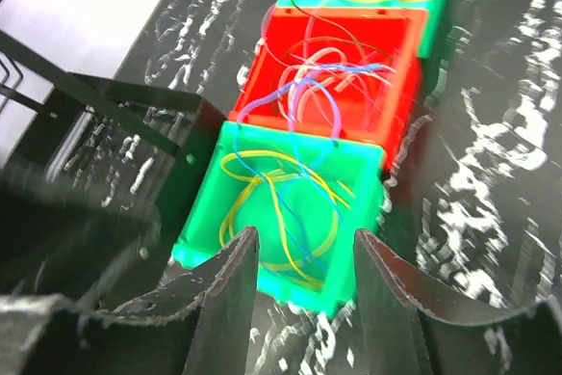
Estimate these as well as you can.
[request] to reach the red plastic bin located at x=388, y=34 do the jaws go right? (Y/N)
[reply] Y.
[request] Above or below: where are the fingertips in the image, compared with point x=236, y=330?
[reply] Above.
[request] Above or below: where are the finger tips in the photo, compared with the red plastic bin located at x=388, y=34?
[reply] Below.
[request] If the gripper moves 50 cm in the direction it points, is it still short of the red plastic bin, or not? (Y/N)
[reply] N.
